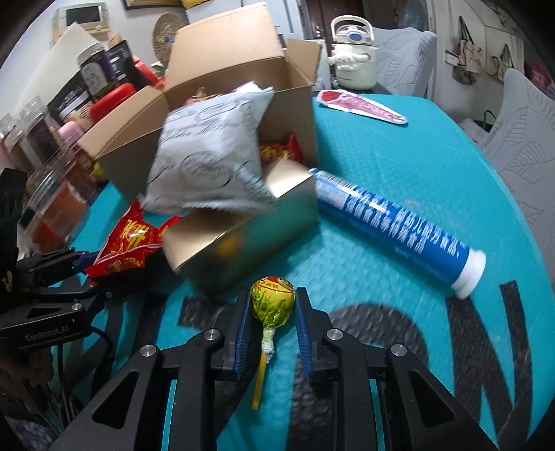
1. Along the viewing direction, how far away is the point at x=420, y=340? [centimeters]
around 9.4 cm
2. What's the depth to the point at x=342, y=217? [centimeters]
around 14.1 cm
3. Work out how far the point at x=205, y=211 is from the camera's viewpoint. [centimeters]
around 12.5 cm
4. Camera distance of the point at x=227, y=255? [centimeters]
around 12.2 cm
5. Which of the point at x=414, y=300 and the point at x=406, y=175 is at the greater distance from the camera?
the point at x=406, y=175
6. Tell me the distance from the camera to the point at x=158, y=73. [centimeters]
around 48.8 cm
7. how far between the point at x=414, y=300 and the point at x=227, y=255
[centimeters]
around 12.0 cm
